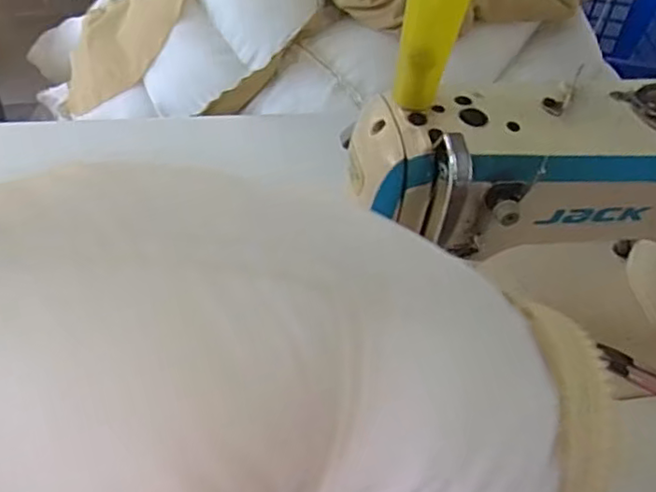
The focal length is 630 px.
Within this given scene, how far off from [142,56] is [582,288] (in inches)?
22.21

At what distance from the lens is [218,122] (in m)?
0.763

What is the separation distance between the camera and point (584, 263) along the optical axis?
24.66 inches

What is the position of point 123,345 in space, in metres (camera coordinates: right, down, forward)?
(-0.037, 0.018, 0.112)

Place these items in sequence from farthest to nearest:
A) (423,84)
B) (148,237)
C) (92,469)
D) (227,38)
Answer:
(227,38), (423,84), (148,237), (92,469)

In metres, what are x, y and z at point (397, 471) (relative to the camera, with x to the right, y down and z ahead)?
(0.015, 0.050, 0.139)

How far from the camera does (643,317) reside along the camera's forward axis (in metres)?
0.566

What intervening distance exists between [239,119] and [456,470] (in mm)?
678

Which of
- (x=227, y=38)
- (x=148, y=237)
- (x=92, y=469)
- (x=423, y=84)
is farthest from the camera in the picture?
(x=227, y=38)

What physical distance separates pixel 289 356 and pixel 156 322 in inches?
1.08

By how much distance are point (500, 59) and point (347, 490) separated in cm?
77.5

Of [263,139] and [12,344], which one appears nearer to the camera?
[12,344]

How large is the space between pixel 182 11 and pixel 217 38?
51 mm

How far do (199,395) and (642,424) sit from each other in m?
0.505

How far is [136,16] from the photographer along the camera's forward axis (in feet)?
2.512

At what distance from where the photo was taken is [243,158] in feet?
2.578

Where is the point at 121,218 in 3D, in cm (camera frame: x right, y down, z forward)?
(-4.7, -0.6, 14.1)

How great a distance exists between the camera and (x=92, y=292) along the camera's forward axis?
0.117m

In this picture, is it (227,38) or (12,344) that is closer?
(12,344)

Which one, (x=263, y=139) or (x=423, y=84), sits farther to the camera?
(x=263, y=139)

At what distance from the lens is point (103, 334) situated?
11.2 centimetres

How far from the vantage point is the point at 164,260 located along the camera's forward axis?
12.9 cm

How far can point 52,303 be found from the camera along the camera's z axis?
11.3 centimetres
